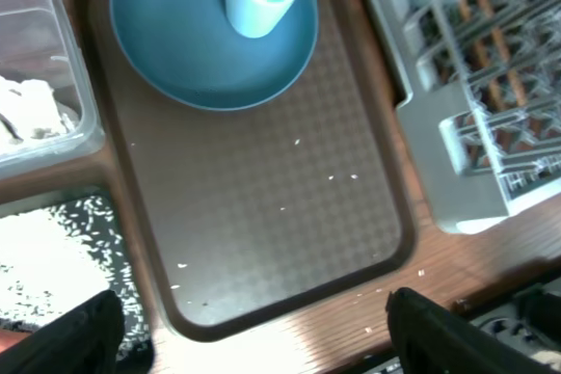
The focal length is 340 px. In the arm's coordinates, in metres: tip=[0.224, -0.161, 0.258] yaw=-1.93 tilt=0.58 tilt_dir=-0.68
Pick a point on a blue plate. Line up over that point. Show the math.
Blue plate: at (221, 71)
Going straight down, the gripper lands at: (199, 241)
Offset right in the picture ≈ 0.017 m
Offset up in the picture ≈ 0.185 m
Picture right, in the arm's axes = (cos(yaw), sin(yaw)) = (cos(-1.93), sin(-1.93)) = (-0.352, -0.936)
Picture up, in the arm's axes = (-sin(yaw), cos(yaw)) = (0.936, -0.352)
Move = offset right × picture right + offset up × picture up = 0.017 × (-0.352, -0.936) + 0.185 × (0.936, -0.352) = (0.167, -0.081) m
Target = tip + move = (0.224, -0.161) + (0.167, -0.081) = (0.391, -0.242) m
Length of the move = √(0.167² + (-0.081)²) = 0.186 m
Lined up already (within 0.02 m)? 0.186 ≥ 0.02, so no
